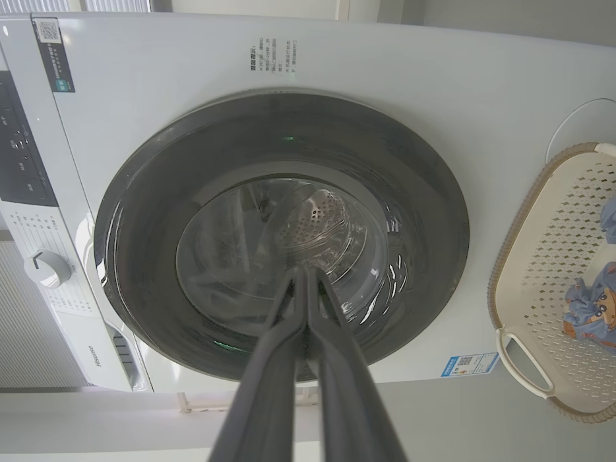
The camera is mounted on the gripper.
Give the pixel coordinates of a knob.
Answer:
(x=49, y=268)
Where in the image do you see the basket, and how far from the camera (in inches)?
Answer:
(x=535, y=251), 18.4 inches
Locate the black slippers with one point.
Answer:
Not in frame
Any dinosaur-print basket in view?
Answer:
No
